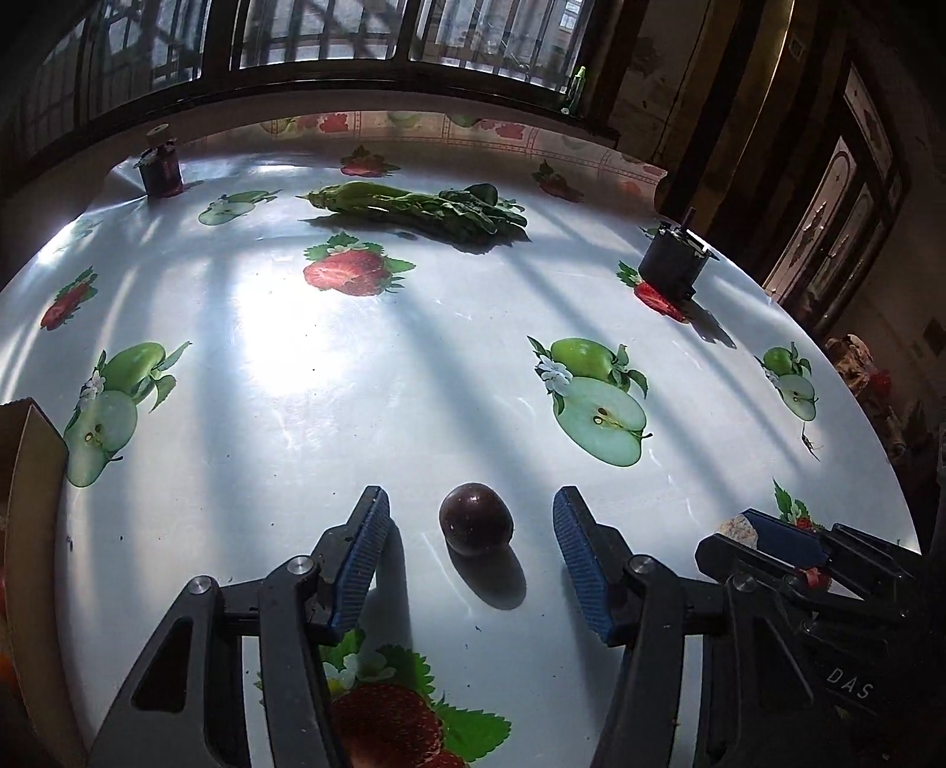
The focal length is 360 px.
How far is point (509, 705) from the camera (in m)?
0.086
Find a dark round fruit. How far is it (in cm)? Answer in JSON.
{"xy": [476, 518], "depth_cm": 10.8}
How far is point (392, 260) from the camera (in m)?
0.231
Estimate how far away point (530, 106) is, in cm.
84.1
